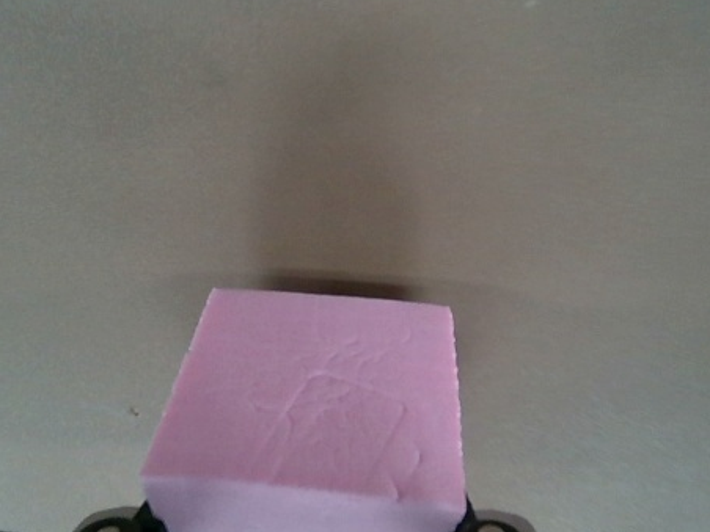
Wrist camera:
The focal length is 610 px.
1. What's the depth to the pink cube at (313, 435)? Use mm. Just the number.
121
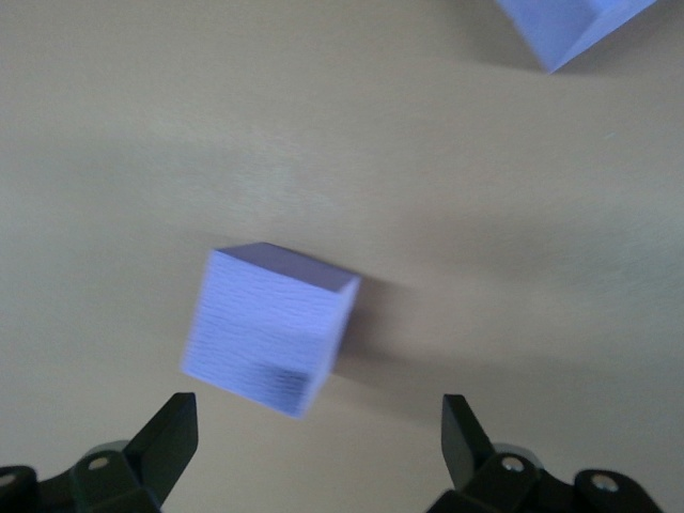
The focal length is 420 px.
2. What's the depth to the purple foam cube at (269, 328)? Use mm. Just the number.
180
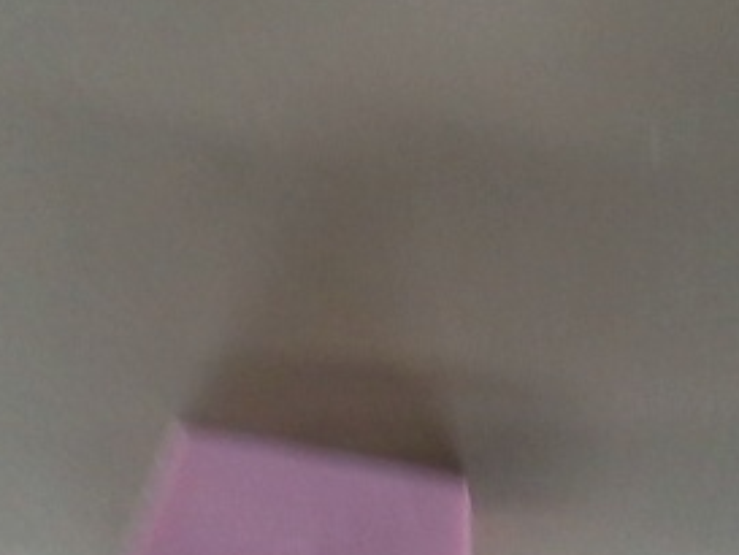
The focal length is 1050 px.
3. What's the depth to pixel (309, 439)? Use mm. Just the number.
213
